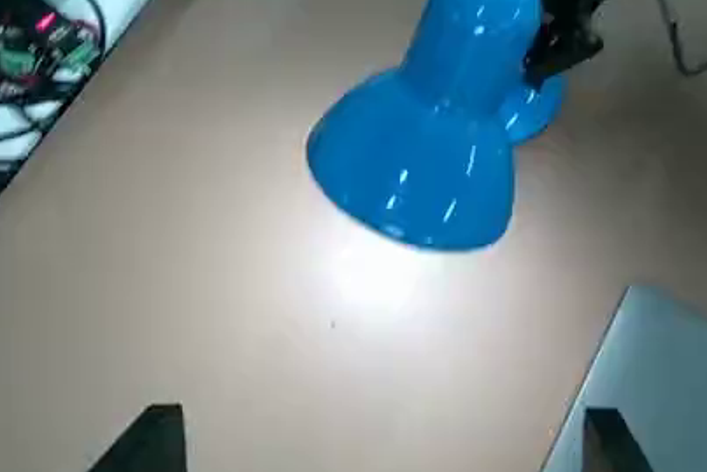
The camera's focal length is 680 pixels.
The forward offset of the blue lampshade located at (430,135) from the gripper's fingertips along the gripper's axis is 173 mm.
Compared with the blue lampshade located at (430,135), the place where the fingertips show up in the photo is lower.
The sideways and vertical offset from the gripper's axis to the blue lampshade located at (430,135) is 8 mm to the right and 58 mm up.
